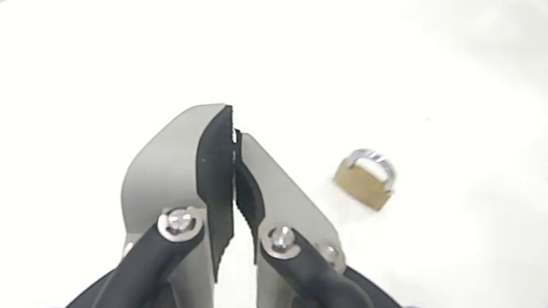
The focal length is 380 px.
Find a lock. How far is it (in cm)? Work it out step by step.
Pixel: (367, 181)
Edge pixels: (344, 159), (392, 194)
Span in pixels = √((392 − 344)² + (194 − 159)²) = 59 px
Real span ≈ 4.3 cm
Distance from the camera = focal length × real span ÷ span in pixels = 380 × 4.3 ÷ 59 = 27.7 cm
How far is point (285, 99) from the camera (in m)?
0.365
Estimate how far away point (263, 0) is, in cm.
43.3
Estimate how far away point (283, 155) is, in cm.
33.3
